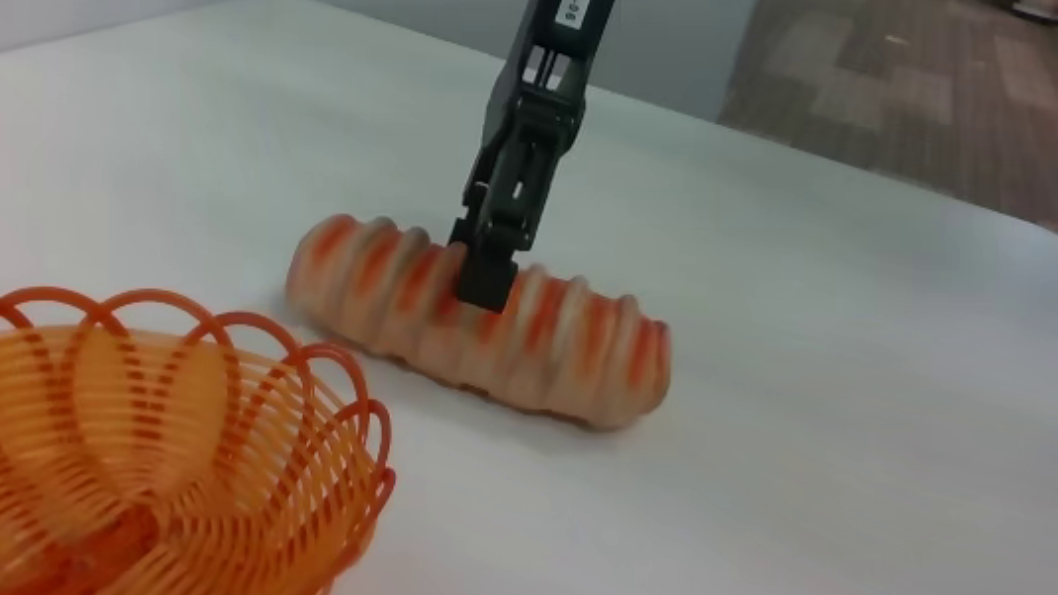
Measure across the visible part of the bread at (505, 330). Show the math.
Actual span ≈ 13.9 cm
Opposite edges: (292, 262), (669, 382)
Span in pixels = √((669 − 292)² + (382 − 262)²) = 396 px
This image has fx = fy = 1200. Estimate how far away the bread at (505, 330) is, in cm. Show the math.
Distance = focal length × actual span ÷ span in pixels = 1200 × 13.9 ÷ 396 = 42.1 cm
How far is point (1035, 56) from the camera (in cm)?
376.8
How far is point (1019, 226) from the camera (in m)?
0.721
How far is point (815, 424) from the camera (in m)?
0.450
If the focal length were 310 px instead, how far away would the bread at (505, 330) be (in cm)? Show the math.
Distance = focal length × actual span ÷ span in pixels = 310 × 13.9 ÷ 396 = 10.9 cm
